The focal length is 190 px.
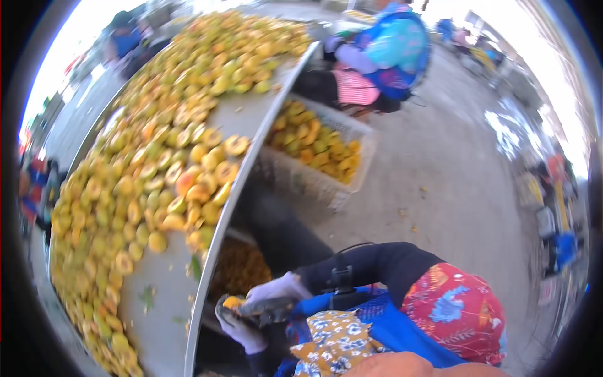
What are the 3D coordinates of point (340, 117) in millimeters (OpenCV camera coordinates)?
(156, -351, 922)

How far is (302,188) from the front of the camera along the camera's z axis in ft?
2.744

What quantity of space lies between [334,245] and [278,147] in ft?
1.623

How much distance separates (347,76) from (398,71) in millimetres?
231

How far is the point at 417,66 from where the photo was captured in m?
0.636

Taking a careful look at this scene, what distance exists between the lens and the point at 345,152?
3.027 feet

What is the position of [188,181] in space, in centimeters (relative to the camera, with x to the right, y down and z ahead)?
(-32.5, -1.6, 44.3)

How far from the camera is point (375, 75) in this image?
704 mm

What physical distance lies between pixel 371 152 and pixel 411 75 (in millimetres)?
440

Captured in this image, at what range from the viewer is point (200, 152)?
51.1cm

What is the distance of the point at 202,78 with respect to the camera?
0.613 meters

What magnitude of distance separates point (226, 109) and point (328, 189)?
1.692 ft

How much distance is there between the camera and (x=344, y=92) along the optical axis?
0.772 m

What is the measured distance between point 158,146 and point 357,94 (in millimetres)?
814

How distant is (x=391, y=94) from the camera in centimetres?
81.1

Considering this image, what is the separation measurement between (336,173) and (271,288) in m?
0.643

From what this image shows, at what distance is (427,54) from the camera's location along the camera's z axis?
23.02 inches

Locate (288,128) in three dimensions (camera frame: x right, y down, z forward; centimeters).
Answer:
(-9.7, -25.9, 81.8)
